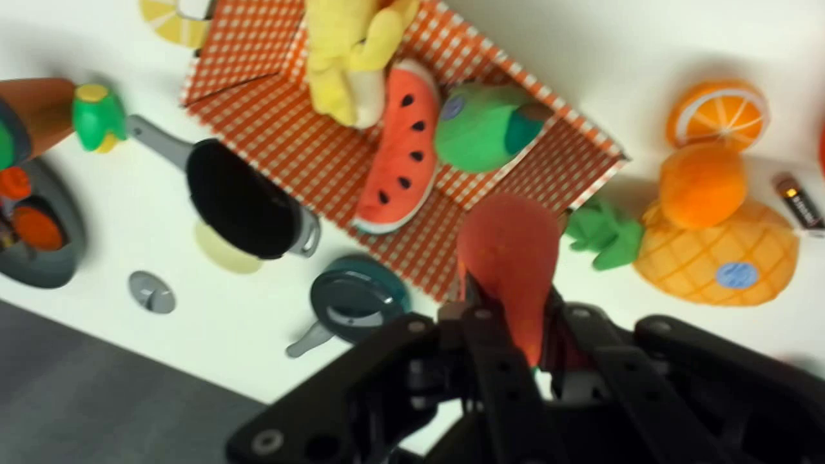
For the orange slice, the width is 3.7 cm.
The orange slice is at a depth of 30.6 cm.
